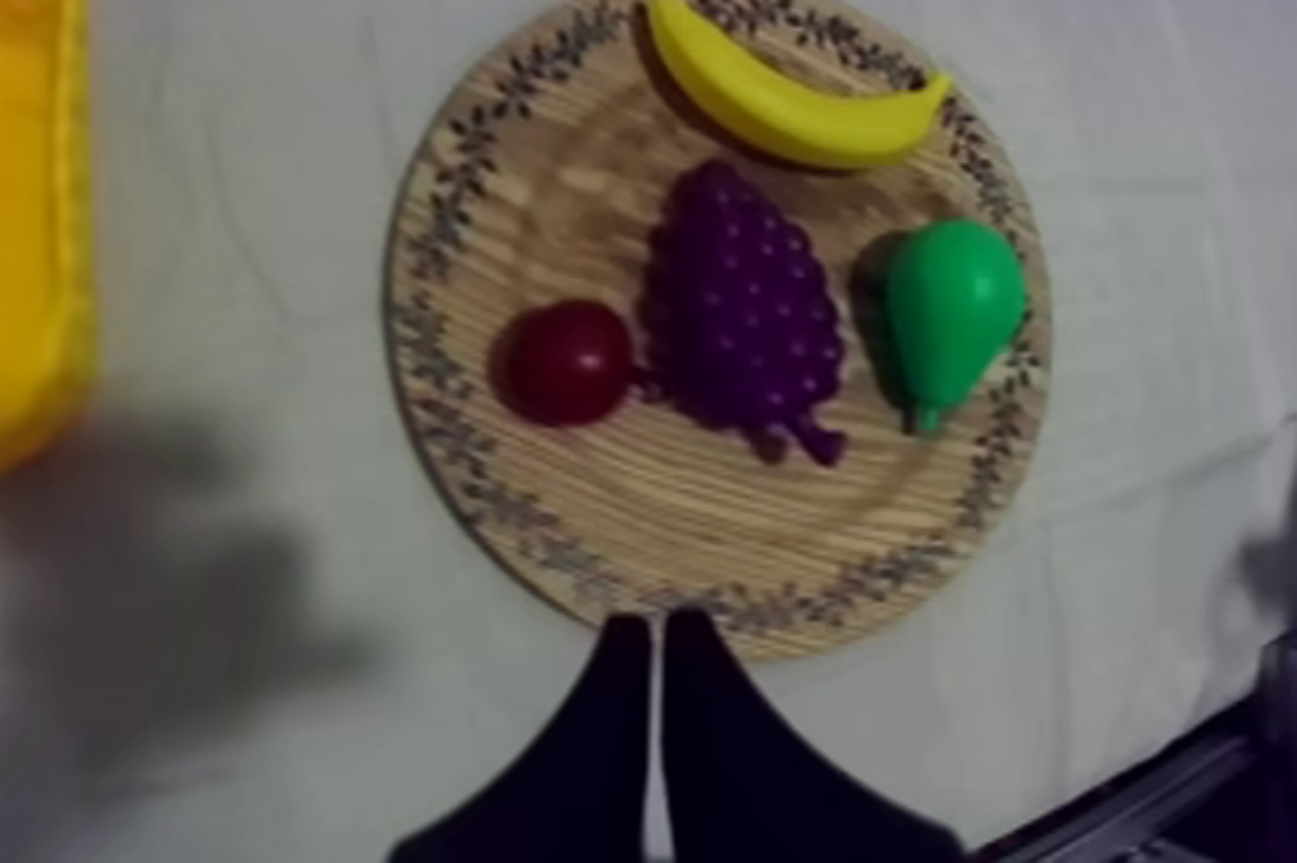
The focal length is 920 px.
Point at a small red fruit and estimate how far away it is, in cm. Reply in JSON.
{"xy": [567, 361], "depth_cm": 34.5}
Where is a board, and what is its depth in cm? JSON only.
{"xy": [527, 234], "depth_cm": 38.5}
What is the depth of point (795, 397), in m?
0.36
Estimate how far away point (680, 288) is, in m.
0.37
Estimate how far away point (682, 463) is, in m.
0.40
